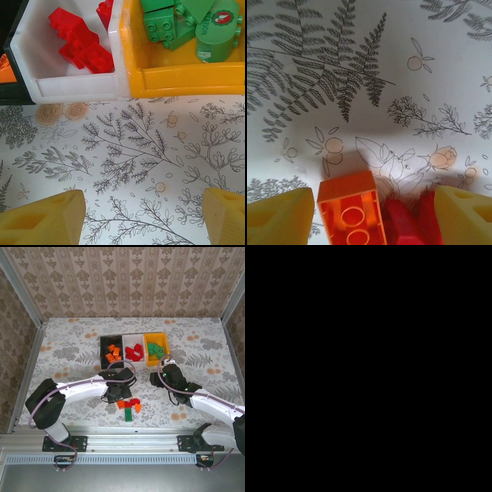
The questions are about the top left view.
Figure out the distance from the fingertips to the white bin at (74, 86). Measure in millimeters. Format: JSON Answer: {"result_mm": 156}
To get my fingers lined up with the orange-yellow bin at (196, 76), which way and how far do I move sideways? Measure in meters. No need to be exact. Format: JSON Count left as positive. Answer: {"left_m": -0.05}
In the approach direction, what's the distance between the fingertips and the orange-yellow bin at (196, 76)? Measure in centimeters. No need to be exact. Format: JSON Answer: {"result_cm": 11}
